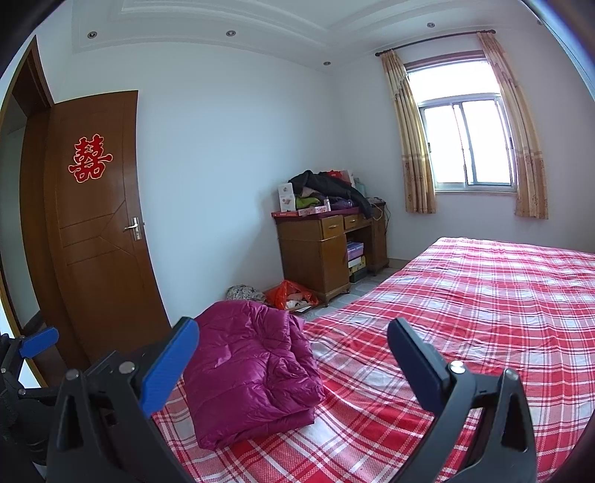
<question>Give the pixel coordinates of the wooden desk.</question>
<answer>(x=323, y=253)</answer>
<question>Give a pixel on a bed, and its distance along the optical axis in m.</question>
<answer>(x=483, y=297), 0.49 meters</answer>
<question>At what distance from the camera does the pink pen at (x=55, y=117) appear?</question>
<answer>No pink pen in view</answer>
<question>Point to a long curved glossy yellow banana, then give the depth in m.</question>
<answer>Can't see any long curved glossy yellow banana</answer>
